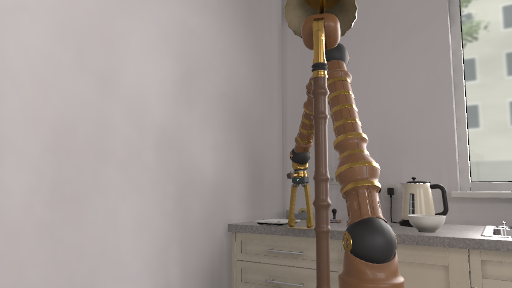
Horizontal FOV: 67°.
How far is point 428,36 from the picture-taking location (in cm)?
218.8

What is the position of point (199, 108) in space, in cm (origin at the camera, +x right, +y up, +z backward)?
(-27.7, 17.4, -190.9)

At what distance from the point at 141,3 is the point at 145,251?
3.359ft

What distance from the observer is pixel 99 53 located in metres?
1.442

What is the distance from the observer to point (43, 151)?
1242mm

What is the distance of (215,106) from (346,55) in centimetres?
80.8

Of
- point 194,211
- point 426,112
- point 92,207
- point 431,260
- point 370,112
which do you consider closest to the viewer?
point 92,207

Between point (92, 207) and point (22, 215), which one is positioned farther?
point (92, 207)

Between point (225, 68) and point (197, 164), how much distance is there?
57.5cm

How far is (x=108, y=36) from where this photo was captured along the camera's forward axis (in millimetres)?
1480

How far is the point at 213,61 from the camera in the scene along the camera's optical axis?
6.652 ft

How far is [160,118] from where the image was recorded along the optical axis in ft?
5.523

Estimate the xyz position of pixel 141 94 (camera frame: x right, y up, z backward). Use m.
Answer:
(-0.471, 0.203, -1.601)

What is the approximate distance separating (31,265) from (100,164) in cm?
39.2

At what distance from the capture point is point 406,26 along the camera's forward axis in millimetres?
2258

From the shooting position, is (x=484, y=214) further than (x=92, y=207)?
Yes

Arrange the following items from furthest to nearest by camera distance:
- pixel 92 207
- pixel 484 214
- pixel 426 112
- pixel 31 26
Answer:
1. pixel 426 112
2. pixel 484 214
3. pixel 92 207
4. pixel 31 26

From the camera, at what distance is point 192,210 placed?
1821 mm

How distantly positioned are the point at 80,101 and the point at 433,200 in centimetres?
178.4

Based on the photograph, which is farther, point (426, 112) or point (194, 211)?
point (426, 112)

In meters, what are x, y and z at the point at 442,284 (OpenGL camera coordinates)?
(0.727, -0.548, -1.519)

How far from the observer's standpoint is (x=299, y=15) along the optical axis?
3.944 ft

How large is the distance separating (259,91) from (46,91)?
1.349 meters
